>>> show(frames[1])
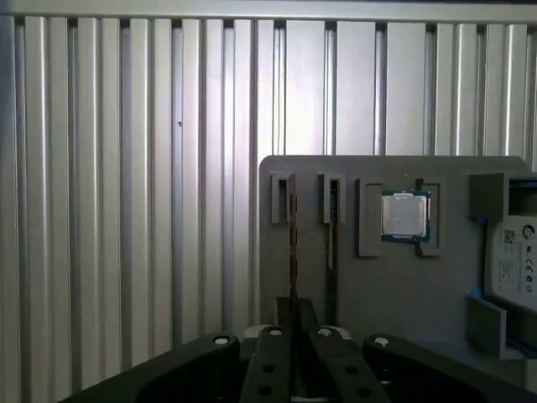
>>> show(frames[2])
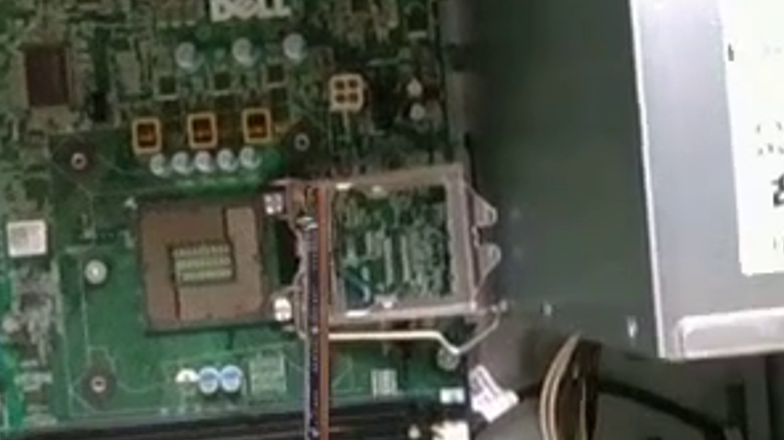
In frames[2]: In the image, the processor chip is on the left.
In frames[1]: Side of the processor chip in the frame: right.
